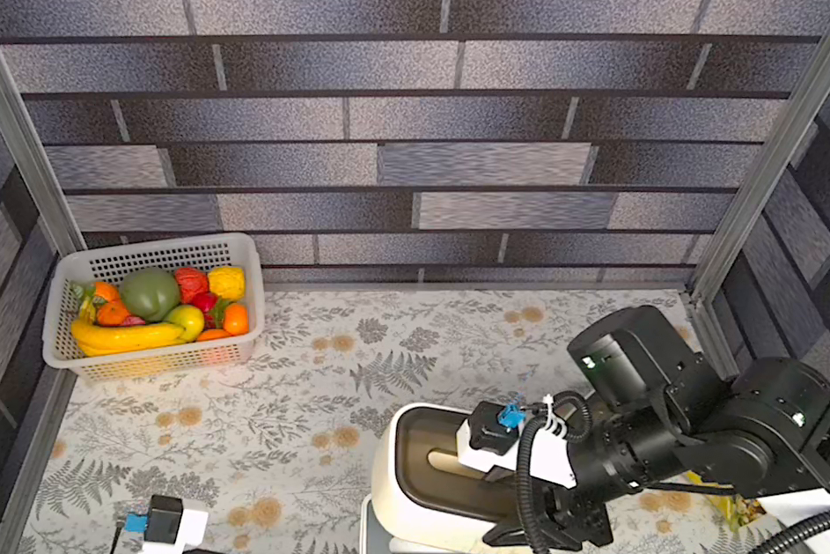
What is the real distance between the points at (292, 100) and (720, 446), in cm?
81.6
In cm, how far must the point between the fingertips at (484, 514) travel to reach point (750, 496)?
22.5
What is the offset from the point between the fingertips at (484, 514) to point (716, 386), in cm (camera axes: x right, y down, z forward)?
14.1, -12.5, -12.7
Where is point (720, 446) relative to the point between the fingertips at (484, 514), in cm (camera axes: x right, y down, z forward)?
11.2, -9.1, -18.5
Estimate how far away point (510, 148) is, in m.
1.053
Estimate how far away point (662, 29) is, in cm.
91.2
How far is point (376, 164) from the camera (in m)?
1.077
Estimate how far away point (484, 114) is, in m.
1.013
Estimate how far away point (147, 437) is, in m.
1.028
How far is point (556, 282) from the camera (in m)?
1.277
